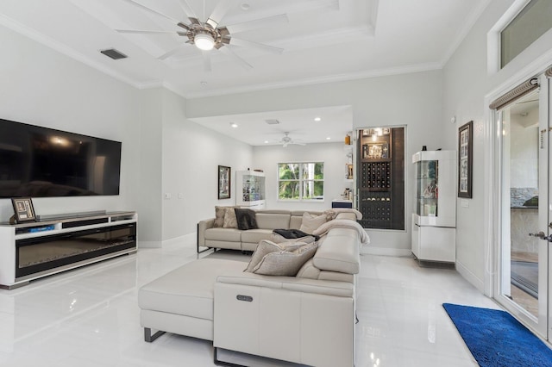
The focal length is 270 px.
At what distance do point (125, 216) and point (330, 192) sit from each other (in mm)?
6796

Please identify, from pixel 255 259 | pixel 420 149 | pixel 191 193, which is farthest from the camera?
pixel 191 193

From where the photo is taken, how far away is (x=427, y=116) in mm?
4723

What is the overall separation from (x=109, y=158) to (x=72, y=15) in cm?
229

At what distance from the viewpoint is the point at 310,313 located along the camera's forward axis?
1.63m

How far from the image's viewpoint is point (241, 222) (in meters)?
5.11

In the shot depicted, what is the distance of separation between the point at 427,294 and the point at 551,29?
9.03 feet

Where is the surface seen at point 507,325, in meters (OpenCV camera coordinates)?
(2.09, 1.28, 2.42)

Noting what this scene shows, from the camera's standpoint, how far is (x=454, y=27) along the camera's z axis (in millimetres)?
3588

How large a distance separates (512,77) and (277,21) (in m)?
2.34

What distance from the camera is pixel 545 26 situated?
2.27m

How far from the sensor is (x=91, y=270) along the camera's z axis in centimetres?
398

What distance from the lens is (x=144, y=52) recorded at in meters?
4.36

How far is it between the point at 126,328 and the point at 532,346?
10.9 feet

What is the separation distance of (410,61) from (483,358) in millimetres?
4310

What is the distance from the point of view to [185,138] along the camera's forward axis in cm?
627

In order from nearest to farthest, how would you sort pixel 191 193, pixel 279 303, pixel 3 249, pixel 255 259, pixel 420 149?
pixel 279 303 → pixel 255 259 → pixel 3 249 → pixel 420 149 → pixel 191 193

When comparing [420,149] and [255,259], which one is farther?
[420,149]

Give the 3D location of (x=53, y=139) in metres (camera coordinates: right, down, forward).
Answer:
(-3.30, -0.66, 3.98)

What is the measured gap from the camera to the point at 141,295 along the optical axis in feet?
6.86

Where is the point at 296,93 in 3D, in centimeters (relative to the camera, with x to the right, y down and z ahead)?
(41, -182, 542)

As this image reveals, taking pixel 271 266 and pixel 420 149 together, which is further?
pixel 420 149

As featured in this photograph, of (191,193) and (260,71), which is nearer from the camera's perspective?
(260,71)
